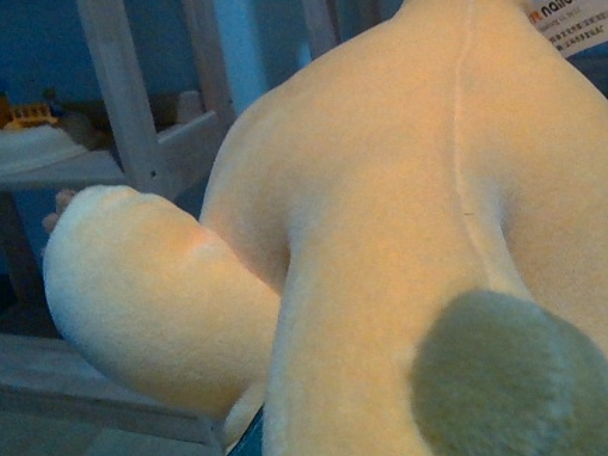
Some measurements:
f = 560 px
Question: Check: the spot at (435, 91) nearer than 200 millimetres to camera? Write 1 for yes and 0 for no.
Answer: 1

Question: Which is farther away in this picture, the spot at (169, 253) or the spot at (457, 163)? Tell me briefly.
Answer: The spot at (169, 253).

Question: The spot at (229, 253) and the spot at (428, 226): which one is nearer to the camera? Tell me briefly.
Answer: The spot at (428, 226), I think.

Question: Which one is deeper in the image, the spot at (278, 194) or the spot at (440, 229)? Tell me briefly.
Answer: That would be the spot at (278, 194).

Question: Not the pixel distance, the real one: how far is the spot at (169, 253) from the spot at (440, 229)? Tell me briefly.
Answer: I get 68 millimetres.

